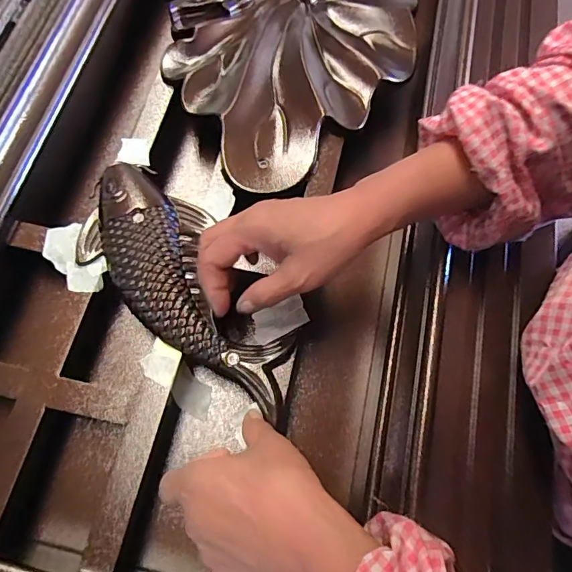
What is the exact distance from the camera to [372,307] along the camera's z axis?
0.44 m

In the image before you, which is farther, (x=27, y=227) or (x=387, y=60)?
(x=387, y=60)

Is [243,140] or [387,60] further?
[387,60]

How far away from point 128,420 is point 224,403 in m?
0.08

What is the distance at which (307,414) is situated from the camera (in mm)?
408

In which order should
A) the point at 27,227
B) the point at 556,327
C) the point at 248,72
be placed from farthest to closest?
the point at 248,72, the point at 27,227, the point at 556,327

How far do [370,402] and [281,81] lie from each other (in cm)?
33.2

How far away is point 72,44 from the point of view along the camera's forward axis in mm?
462

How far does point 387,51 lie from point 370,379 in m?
0.35

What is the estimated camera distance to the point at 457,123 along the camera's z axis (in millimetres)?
290

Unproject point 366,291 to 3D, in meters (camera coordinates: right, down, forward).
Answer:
(0.079, 0.006, 0.445)

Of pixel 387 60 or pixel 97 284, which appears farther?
pixel 387 60

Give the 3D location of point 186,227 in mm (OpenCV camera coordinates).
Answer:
(-91, -54, 415)

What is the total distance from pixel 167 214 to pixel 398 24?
331 mm

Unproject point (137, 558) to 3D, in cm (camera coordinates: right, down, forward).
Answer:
(-11.8, 21.7, 36.2)

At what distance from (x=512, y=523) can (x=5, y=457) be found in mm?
384

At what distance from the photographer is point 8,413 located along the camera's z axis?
0.36 meters

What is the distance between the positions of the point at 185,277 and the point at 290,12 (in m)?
0.34

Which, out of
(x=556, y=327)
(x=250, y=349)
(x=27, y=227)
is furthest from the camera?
(x=27, y=227)

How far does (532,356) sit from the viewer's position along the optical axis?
31.6cm

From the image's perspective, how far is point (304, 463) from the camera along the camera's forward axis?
0.27 meters

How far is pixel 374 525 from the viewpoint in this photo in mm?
270

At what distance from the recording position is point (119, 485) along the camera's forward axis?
348 millimetres
